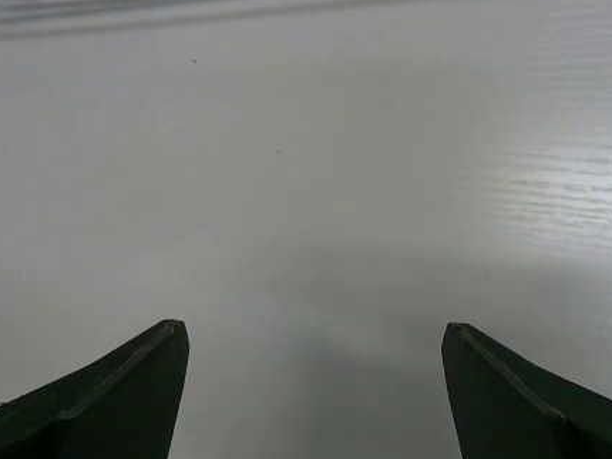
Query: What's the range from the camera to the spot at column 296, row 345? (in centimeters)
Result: 24.7 cm.
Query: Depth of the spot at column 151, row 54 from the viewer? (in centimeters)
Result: 28.7 cm.
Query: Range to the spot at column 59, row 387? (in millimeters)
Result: 98 mm.
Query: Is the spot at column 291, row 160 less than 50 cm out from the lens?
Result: Yep.
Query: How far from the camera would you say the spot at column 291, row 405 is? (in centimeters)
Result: 24.6 cm.
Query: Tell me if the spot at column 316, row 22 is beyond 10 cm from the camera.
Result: Yep.
